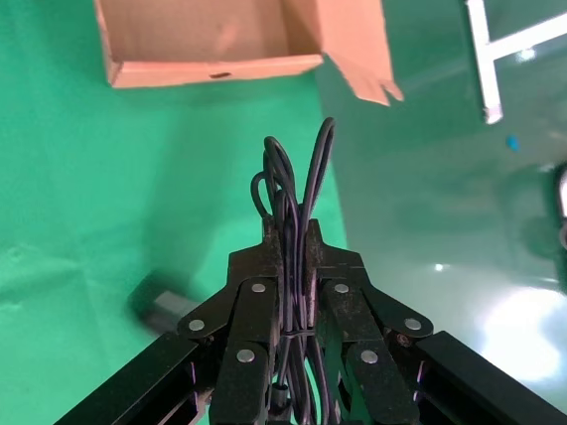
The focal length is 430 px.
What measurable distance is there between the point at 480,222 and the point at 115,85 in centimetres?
54.1

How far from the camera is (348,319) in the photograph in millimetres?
101

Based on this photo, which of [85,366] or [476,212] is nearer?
[85,366]

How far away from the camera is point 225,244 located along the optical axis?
38.7 cm

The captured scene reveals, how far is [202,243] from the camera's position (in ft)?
1.232

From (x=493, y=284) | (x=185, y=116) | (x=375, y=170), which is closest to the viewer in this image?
(x=185, y=116)

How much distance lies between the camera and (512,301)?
693 mm

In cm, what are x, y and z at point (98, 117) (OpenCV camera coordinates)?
(-14.5, -7.4, 33.4)

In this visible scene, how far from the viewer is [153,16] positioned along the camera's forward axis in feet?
1.160

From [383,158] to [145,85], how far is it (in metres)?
0.309

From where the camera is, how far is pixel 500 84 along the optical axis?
2.285ft

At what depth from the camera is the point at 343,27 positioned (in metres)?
0.418

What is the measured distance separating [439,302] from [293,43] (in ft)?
1.281

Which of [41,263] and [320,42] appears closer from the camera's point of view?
[41,263]

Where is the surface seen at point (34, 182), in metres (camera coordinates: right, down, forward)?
(-0.184, -0.022, 0.309)

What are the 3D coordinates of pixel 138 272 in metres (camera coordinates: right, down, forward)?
(-0.118, 0.049, 0.346)

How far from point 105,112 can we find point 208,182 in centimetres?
10.0

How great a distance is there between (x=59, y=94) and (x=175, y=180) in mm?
109

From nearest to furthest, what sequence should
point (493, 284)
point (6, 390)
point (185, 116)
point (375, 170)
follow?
point (6, 390)
point (185, 116)
point (375, 170)
point (493, 284)

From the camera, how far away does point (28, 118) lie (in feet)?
1.013

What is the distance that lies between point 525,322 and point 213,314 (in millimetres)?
748

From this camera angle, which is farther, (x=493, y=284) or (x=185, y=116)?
(x=493, y=284)

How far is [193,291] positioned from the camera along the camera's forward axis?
0.369m
